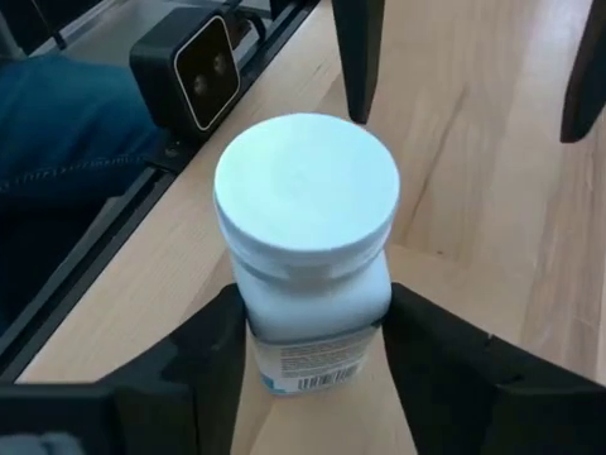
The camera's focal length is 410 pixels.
Question: So how far away from us is point <494, 169> in this picture? Don't use digits.
Answer: Twenty centimetres.

Question: I want to know how far point <77, 335> is from the camera. Don't use digits.
Answer: Fifteen centimetres.

Question: Which is further off, point <318, 224> or point <135, 376>?
Answer: Point <318, 224>.

Question: depth of point <62, 346>
Don't use digits.
Answer: Fifteen centimetres.

Question: At what distance from the camera does point <397, 149> appear? Don't use digits.
Answer: Twenty-one centimetres.

Question: Estimate how far from the lens point <32, 368> is. Don't use digits.
Answer: Fifteen centimetres.

